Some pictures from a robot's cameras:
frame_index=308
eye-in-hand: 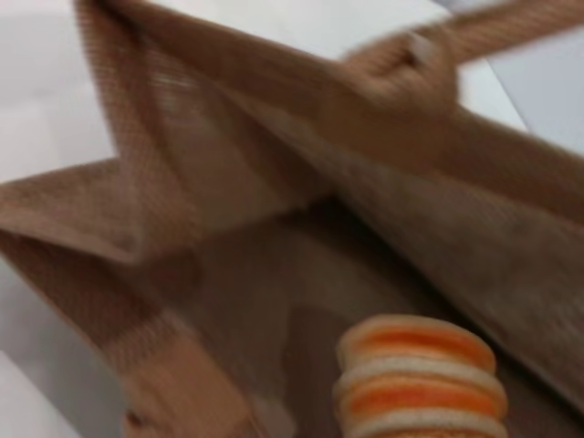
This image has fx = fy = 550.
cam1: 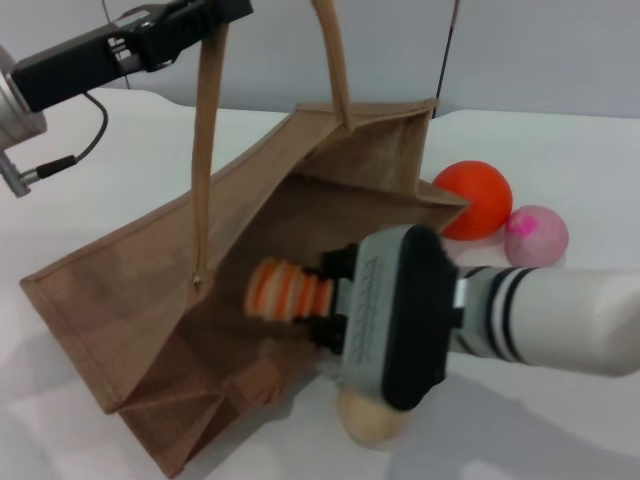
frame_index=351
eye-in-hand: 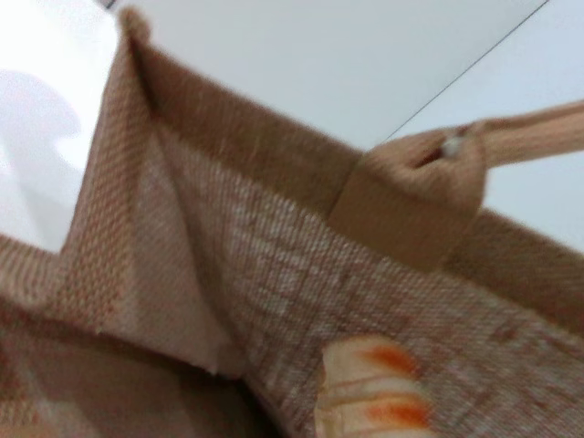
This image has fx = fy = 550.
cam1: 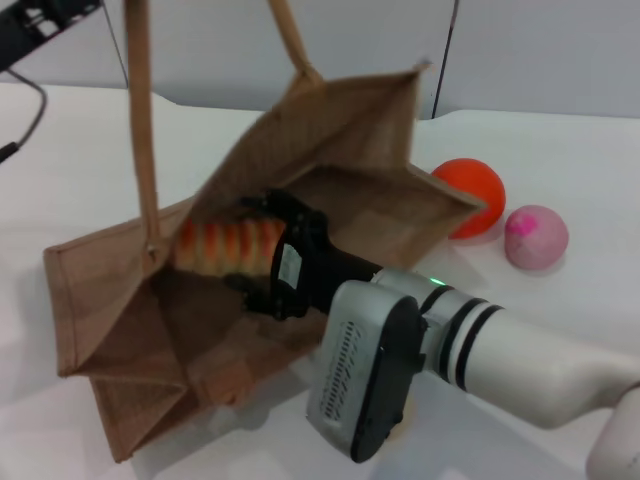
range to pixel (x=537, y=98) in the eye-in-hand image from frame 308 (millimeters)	484
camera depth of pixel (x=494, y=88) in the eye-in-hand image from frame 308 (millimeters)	487
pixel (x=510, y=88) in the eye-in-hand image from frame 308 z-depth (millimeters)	490
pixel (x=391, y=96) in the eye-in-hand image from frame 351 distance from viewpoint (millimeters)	581
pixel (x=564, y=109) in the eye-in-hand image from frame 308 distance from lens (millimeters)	476
